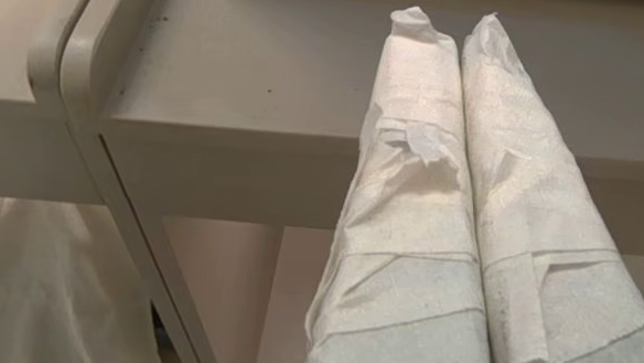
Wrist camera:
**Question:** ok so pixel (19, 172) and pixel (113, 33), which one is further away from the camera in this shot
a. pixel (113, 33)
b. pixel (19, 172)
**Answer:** b

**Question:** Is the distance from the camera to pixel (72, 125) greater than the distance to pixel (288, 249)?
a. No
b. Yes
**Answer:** a

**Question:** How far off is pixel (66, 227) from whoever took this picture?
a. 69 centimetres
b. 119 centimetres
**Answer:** a

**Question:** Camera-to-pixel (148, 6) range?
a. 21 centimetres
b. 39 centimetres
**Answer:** b

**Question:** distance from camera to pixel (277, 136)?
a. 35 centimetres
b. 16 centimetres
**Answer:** a

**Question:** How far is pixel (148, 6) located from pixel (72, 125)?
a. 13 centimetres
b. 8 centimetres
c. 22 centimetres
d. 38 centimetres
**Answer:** b

